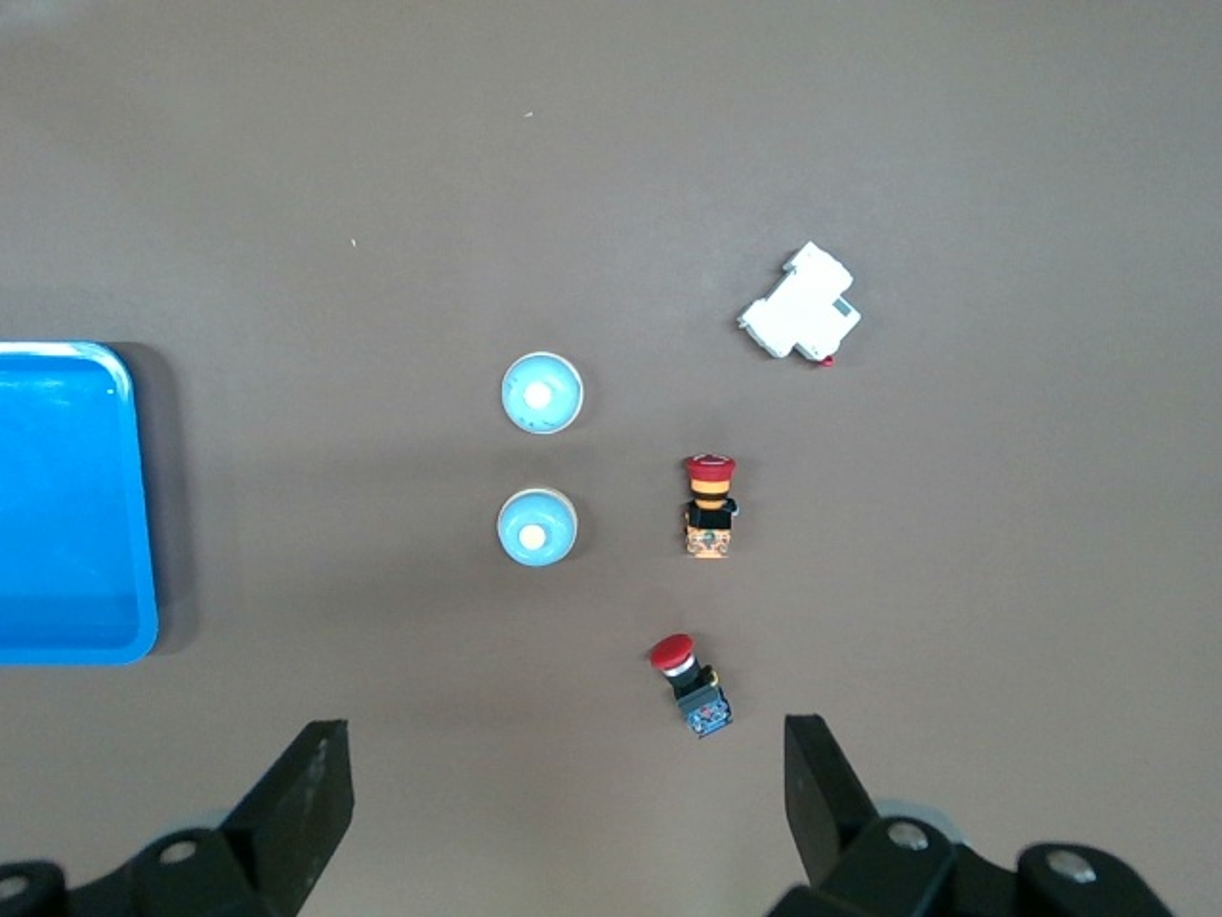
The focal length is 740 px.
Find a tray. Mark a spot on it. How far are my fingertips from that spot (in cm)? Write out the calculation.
Where the fingertips would meet: at (566, 730), depth ≈ 16.4 cm
Tray: at (79, 600), depth ≈ 62.7 cm
Ahead = object depth − fingertip depth = 62.7 − 16.4 = 46.3 cm
Right of the fingertips ≈ -44.9 cm
Down from the fingertips ≈ 6.0 cm
Total distance = √(ahead² + right² + down²) = √(46.3² + (-44.9)² + 6.0²) = 64.8 cm
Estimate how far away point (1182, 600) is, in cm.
59.7
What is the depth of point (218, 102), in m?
0.564
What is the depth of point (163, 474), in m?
0.610
